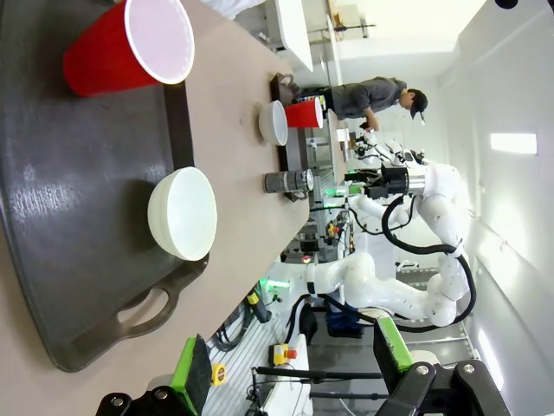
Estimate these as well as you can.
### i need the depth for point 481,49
Around 109 in.

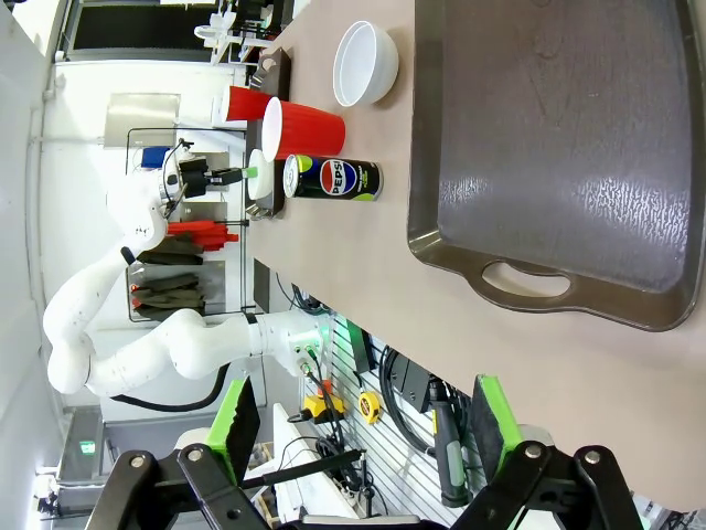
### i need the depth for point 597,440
Around 10 in.

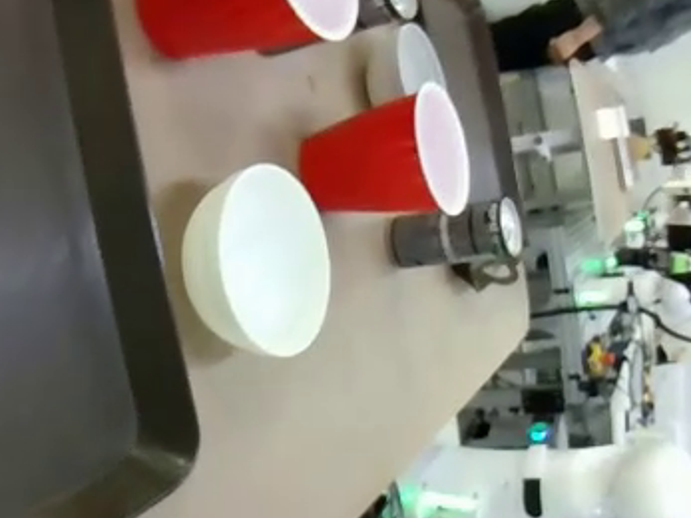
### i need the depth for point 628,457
Around 35 in.

